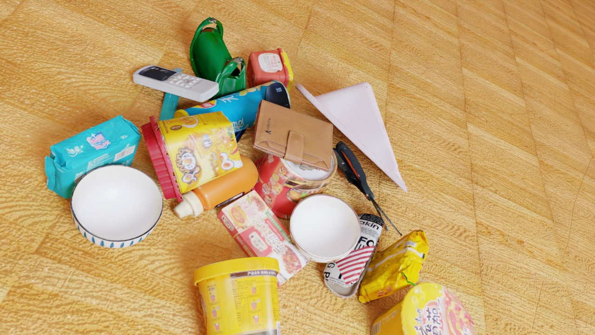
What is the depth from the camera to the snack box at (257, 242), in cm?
69.4
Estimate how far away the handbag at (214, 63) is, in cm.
80.2
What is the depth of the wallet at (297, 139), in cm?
68.8
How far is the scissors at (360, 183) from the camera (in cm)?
78.0
